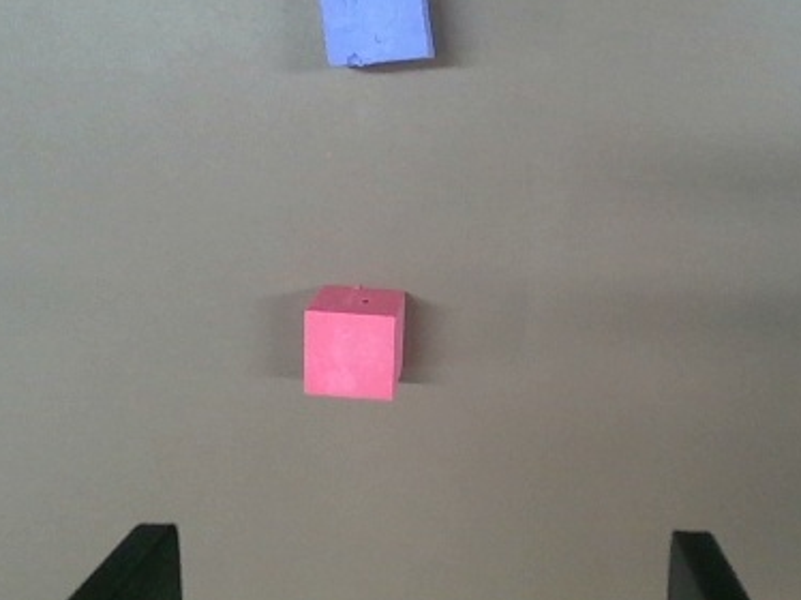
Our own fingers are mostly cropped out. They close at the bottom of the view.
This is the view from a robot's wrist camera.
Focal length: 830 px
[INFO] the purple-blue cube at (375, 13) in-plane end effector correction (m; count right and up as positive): -0.051, +0.182
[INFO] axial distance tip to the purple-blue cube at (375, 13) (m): 0.349
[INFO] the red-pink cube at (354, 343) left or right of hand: left
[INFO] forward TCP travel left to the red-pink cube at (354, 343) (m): 0.379
